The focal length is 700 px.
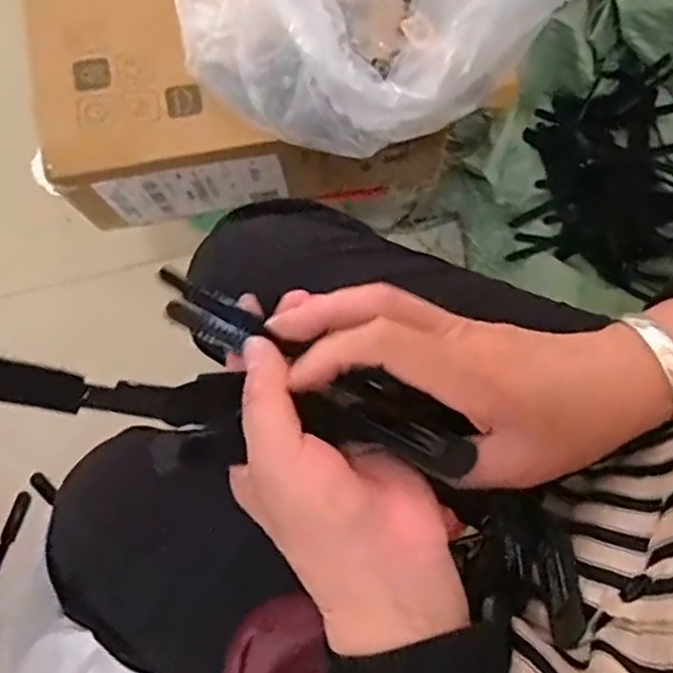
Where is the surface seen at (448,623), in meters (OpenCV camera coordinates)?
(0.043, 0.107, 0.266)

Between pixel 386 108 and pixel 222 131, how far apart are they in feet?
0.450

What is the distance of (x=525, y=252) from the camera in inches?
32.04

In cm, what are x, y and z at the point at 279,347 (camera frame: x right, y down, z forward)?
(-2.4, 0.4, 30.9)

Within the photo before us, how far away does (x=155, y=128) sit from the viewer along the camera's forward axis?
1.784 ft

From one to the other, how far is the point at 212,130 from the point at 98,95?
0.297 ft

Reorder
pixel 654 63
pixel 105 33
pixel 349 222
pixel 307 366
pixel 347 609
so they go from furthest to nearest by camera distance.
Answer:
1. pixel 654 63
2. pixel 105 33
3. pixel 349 222
4. pixel 307 366
5. pixel 347 609

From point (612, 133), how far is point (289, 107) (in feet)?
1.502

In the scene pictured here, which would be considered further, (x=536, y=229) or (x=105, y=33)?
(x=536, y=229)

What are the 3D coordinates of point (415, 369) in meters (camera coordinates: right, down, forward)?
(0.032, 0.013, 0.279)

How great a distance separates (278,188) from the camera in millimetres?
619

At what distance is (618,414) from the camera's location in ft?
0.914

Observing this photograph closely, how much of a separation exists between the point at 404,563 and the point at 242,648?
119mm

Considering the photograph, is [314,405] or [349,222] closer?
[314,405]

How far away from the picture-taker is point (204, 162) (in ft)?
1.828

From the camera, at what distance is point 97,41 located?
1.805ft

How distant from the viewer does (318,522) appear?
270 millimetres

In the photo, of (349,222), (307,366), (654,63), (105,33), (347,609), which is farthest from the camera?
(654,63)

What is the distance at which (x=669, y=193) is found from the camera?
0.772 metres

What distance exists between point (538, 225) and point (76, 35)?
536mm

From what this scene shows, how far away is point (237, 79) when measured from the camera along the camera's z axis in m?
0.536

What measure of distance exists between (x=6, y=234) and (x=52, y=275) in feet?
0.318

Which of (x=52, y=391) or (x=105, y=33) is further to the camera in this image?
(x=105, y=33)
